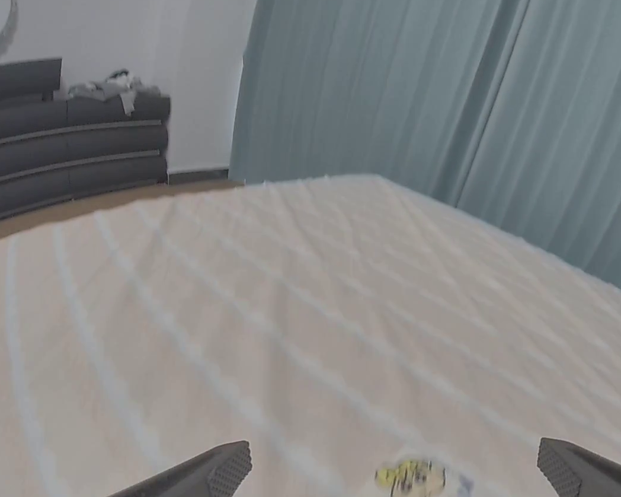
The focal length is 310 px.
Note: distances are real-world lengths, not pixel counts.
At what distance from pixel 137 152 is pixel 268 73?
89.1 centimetres

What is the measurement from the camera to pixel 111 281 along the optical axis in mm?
353

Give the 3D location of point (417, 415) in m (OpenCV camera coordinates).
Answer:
(0.089, 0.146, 0.232)

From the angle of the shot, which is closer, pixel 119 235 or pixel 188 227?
pixel 119 235

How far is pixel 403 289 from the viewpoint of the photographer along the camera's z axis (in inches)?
16.89

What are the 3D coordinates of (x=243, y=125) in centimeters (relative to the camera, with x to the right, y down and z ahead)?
(-46.0, -81.2, 205.0)

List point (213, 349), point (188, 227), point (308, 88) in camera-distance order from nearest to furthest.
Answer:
point (213, 349)
point (188, 227)
point (308, 88)

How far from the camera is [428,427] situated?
220mm

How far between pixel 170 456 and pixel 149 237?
350mm

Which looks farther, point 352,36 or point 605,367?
point 352,36

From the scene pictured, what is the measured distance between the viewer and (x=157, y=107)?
176.6 cm

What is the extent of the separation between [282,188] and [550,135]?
999 mm

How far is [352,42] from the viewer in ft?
4.581

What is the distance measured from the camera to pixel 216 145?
6.986ft

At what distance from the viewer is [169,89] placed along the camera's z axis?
178.6 centimetres

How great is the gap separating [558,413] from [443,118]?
123.9 centimetres

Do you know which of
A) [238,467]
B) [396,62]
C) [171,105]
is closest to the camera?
[238,467]

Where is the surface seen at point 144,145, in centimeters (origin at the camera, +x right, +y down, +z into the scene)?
(-100.7, -62.1, 179.4)

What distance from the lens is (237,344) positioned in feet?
0.957

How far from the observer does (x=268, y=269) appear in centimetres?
42.5

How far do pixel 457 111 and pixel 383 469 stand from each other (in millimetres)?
1320

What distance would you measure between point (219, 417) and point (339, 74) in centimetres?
162.8

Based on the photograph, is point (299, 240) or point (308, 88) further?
point (308, 88)
